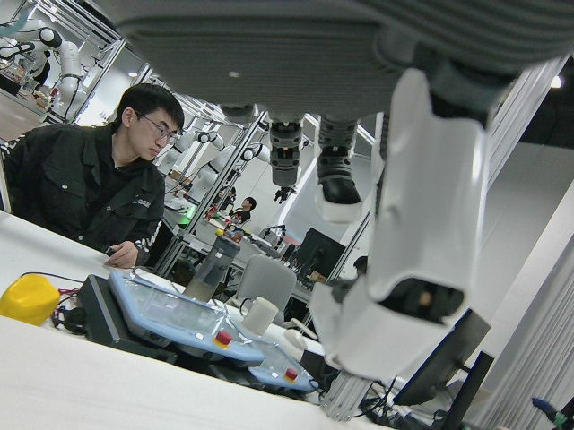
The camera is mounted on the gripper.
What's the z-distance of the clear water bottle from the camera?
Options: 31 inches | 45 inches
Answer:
45 inches
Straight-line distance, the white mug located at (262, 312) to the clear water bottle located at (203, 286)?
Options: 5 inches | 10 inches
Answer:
10 inches
